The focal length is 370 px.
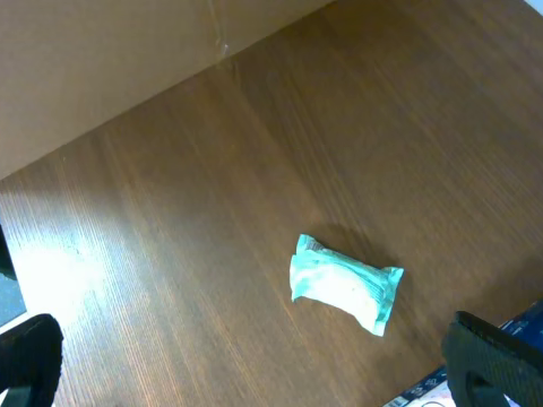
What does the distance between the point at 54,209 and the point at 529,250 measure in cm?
59.6

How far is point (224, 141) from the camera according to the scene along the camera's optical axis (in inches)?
19.87

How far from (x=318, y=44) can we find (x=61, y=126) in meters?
0.384

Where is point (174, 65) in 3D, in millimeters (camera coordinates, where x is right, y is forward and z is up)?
(-136, 513, 195)

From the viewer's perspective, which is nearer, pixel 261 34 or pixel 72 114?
pixel 72 114

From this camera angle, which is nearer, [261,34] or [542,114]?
[542,114]

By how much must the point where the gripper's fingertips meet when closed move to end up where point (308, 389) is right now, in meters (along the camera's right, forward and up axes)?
(0.041, 0.296, -0.165)

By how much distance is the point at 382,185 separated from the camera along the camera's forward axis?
1.513 feet

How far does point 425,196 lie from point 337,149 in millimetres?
124

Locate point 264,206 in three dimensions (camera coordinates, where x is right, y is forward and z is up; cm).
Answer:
(-1.0, 46.7, -0.4)

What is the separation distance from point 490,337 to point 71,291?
19.19 inches

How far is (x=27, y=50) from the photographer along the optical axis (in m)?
0.388

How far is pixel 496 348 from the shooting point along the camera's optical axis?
7.1 centimetres

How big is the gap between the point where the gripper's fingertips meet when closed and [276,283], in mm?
342

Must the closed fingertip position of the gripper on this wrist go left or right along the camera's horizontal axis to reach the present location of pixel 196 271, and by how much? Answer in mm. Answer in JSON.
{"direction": "left", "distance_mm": 90}

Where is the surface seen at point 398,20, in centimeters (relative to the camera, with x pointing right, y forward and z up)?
(19.0, 54.8, 27.3)

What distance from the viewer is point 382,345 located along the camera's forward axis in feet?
1.307

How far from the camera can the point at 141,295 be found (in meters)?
0.443

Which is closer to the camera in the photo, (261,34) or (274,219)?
(274,219)

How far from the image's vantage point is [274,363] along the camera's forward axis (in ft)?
1.321

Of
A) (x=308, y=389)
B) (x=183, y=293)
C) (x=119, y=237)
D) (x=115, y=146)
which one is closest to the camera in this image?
(x=308, y=389)

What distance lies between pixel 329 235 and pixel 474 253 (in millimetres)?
166

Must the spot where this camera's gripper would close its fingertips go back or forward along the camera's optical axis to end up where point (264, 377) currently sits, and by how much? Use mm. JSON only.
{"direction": "forward", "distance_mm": 304}

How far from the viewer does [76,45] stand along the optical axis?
16.22 inches

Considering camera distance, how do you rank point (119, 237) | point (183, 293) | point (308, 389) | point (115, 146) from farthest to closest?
point (115, 146) > point (119, 237) > point (183, 293) > point (308, 389)

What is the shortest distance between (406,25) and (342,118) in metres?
0.187

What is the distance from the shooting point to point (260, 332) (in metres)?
0.415
